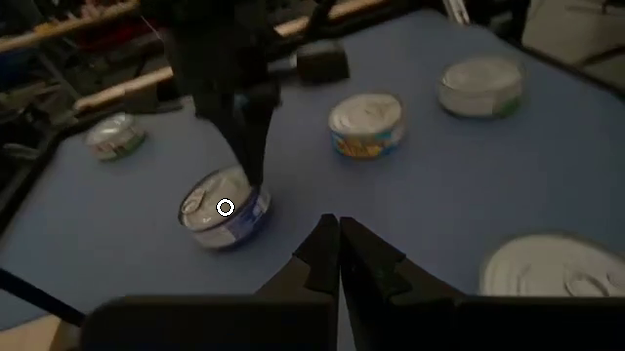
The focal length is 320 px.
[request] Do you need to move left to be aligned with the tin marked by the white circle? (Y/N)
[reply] Y
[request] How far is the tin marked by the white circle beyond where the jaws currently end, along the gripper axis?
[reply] 16.2 cm
